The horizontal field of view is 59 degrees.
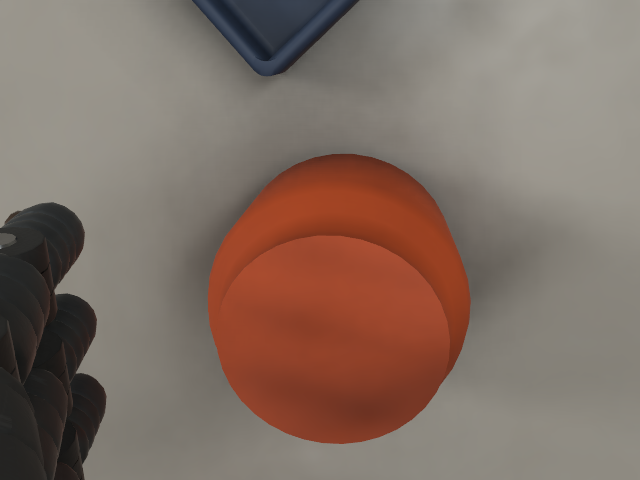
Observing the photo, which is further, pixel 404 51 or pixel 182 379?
pixel 182 379

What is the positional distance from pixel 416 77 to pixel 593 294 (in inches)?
4.55

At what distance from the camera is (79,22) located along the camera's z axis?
0.22 meters

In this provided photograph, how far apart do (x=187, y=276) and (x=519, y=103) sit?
0.15 m

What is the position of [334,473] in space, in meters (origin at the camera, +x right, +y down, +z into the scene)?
(0.007, 0.114, 0.274)

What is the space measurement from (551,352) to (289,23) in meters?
0.17

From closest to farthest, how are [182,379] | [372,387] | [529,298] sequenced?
[372,387] → [529,298] → [182,379]

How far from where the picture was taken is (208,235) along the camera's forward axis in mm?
240

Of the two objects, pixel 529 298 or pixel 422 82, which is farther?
pixel 529 298

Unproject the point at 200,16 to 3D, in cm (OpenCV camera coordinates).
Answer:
(-4.5, -8.4, 21.2)

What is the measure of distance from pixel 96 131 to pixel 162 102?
31mm

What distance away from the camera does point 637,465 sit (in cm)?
25.7

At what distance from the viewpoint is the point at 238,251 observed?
177 millimetres

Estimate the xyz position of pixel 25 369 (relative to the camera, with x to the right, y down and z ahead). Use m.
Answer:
(-0.044, 0.019, 0.083)

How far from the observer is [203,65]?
0.22 m

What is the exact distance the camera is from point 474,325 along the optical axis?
24.2 centimetres

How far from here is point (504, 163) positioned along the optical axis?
0.22 m

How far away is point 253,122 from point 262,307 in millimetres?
88

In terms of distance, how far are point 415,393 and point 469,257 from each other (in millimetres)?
80

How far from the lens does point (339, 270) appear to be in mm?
160

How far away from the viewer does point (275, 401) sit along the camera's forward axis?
17.6 centimetres

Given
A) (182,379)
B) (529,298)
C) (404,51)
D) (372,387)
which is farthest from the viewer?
(182,379)

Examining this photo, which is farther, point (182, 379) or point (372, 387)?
point (182, 379)
